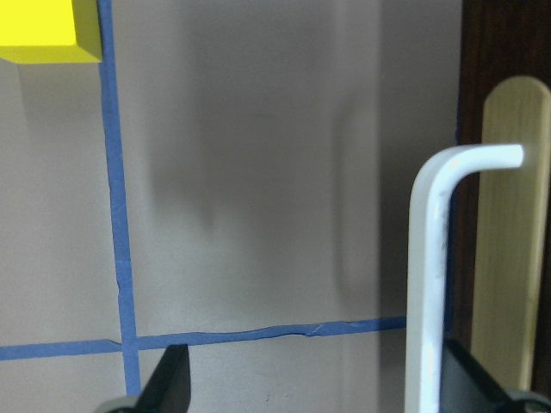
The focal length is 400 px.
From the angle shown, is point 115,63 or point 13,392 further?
point 13,392

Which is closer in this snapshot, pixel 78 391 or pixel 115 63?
pixel 115 63

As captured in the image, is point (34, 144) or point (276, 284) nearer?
point (34, 144)

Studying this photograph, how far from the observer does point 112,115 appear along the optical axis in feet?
0.822

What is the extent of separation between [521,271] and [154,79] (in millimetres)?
223

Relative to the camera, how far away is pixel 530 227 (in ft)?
0.476

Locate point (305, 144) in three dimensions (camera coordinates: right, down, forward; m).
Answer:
(0.019, -0.044, 0.273)

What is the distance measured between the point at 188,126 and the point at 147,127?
25 mm

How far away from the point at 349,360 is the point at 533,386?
174 millimetres

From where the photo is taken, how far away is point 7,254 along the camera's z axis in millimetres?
255

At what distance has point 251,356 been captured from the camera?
29.3cm

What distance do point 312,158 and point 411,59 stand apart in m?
0.096

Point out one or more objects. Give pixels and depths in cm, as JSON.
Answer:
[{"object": "white handle", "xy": [428, 259], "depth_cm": 14.0}]

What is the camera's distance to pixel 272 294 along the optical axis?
0.288 metres

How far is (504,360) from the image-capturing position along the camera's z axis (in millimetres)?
159

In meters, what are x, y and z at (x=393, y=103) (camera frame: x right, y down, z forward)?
(0.081, -0.073, 0.278)

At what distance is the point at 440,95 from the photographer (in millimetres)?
282

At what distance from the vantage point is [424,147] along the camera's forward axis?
28.7cm
